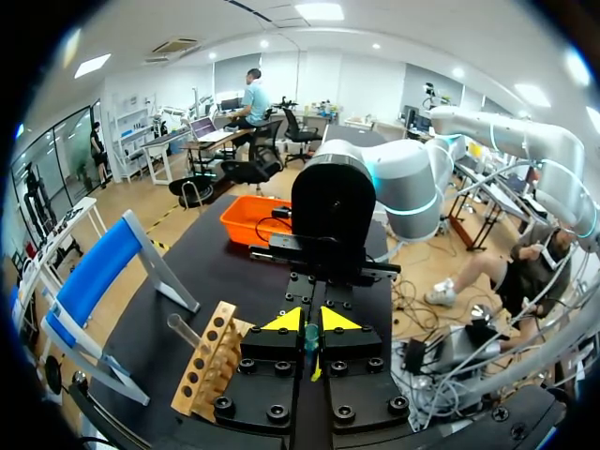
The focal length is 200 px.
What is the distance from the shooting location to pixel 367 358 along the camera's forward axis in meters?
0.072

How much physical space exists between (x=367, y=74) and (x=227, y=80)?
3.900 m

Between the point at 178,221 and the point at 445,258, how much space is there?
287.7 centimetres

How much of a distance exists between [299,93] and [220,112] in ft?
7.519

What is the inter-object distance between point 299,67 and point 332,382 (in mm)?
5534

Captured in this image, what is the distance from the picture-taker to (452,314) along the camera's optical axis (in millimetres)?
1216

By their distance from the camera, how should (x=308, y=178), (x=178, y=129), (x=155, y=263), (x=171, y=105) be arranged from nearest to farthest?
(x=308, y=178)
(x=155, y=263)
(x=178, y=129)
(x=171, y=105)

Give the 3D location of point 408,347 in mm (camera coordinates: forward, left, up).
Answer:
(926, -573, -656)

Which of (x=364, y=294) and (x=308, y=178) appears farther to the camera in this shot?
(x=364, y=294)

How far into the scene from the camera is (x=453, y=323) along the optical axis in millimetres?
1151

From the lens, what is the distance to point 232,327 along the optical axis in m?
0.370

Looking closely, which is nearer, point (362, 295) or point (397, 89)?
point (362, 295)

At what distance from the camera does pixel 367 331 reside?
80 mm

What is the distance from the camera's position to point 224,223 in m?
0.535

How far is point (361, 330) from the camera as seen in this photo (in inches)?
3.23

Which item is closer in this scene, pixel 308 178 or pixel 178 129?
pixel 308 178

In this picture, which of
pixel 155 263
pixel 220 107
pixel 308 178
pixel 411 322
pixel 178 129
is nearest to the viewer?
pixel 308 178

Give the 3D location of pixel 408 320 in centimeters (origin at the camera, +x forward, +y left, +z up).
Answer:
(119.9, -69.6, -60.5)

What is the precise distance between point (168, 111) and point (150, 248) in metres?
2.666

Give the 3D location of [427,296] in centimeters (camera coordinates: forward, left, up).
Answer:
(131.6, -91.5, -48.5)

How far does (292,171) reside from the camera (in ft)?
9.713

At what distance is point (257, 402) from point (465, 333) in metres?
1.230

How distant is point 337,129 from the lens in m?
2.179
